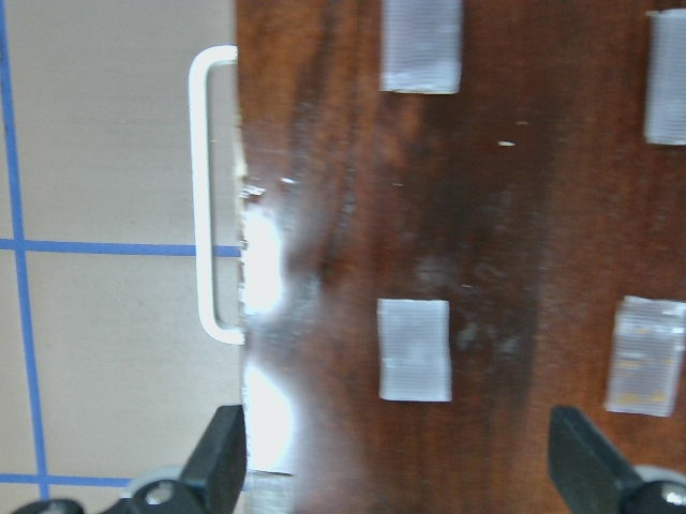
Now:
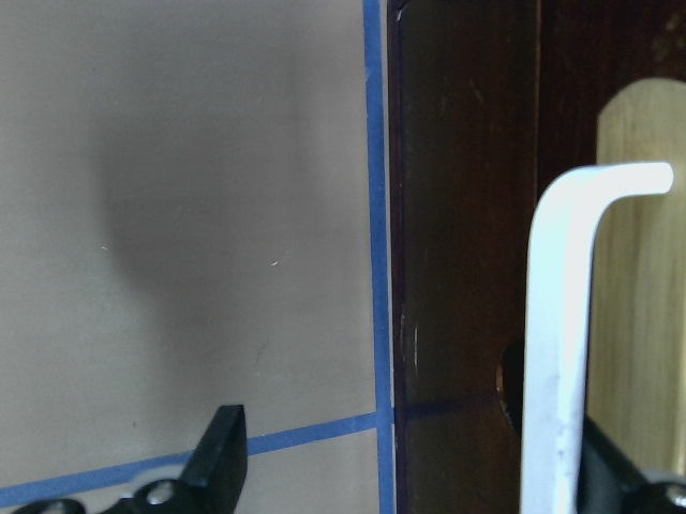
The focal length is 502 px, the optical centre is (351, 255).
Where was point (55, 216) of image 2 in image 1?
[74, 92]
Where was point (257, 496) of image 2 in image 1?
[178, 283]
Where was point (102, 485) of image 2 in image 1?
[91, 253]
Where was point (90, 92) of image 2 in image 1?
[95, 21]
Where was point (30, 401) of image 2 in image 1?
[57, 195]
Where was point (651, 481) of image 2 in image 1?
on the gripper
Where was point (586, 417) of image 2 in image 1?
on the gripper
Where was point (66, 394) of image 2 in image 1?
[76, 195]
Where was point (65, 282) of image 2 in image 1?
[78, 130]
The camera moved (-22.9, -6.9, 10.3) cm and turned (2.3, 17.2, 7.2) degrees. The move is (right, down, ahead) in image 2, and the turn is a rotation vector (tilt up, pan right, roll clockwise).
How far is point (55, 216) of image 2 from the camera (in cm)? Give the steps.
Same point in image 1: (74, 92)
Lens distortion: small
Corrected for the turn = (74, 92) rotated by (-2.3, -17.2, -7.2) degrees = (-189, 130)
Disparity in x = -189 − 55 = -244 px
Pixels from centre = -189 − 351 = -540 px
Depth = (focal length × move right − pixels from centre × move ahead) ÷ disparity = (502 × (-22.9) − (-540) × 10.3) ÷ (-244) = (-11495.8 − (-5562)) ÷ (-244) = -5933.8 ÷ (-244) = 24.3 cm
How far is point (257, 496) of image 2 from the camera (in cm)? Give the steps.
Same point in image 1: (178, 283)
Lens distortion: small
Corrected for the turn = (178, 283) rotated by (-2.3, -17.2, -7.2) degrees = (-10, 346)
Disparity in x = -10 − 257 = -267 px
Pixels from centre = -10 − 351 = -361 px
Depth = (focal length × move right − pixels from centre × move ahead) ÷ disparity = (502 × (-22.9) − (-361) × 10.3) ÷ (-267) = (-11495.8 − (-3718.3)) ÷ (-267) = -7777.5 ÷ (-267) = 29.1 cm
